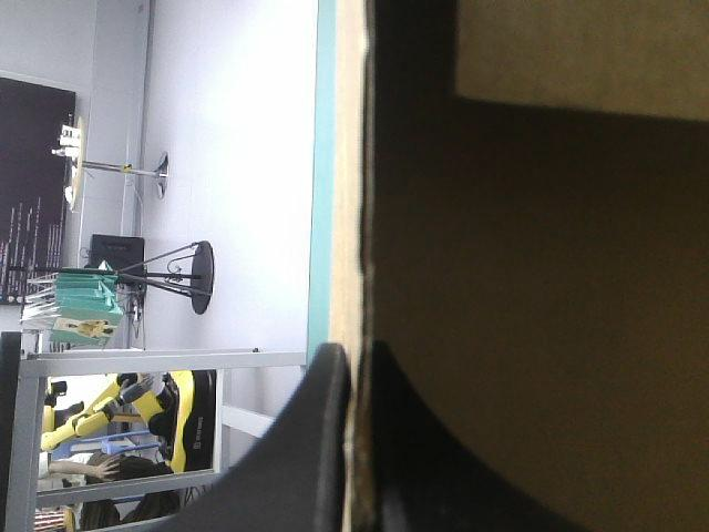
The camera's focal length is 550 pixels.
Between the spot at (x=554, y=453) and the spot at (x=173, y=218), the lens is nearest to the spot at (x=554, y=453).
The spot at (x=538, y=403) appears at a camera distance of fifteen centimetres.
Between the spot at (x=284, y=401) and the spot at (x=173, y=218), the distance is one hundred eighty-five centimetres.
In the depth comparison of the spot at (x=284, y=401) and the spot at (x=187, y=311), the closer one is the spot at (x=284, y=401).
